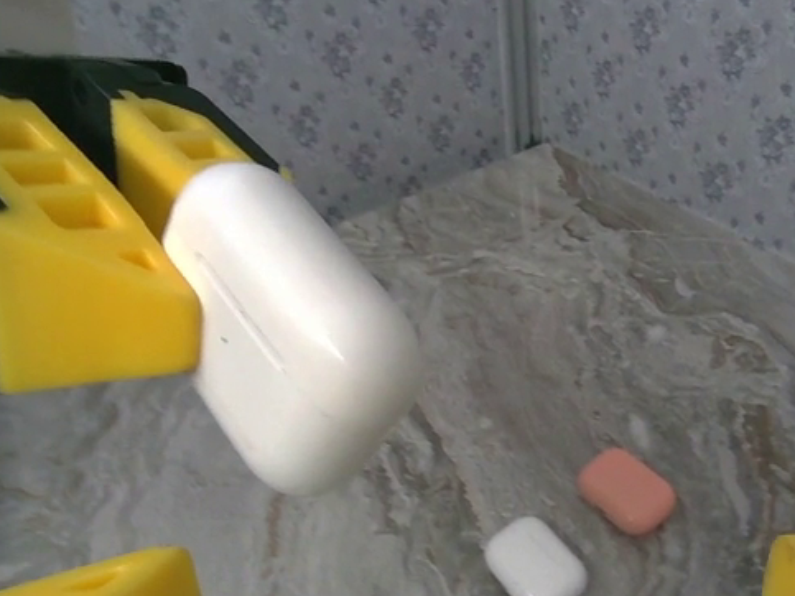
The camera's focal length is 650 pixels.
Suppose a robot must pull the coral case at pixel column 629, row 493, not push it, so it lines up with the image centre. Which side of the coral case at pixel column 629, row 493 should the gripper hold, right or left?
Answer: left
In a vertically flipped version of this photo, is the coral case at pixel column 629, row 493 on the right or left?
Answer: right
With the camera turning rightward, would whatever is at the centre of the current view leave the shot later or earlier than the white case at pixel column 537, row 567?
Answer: earlier
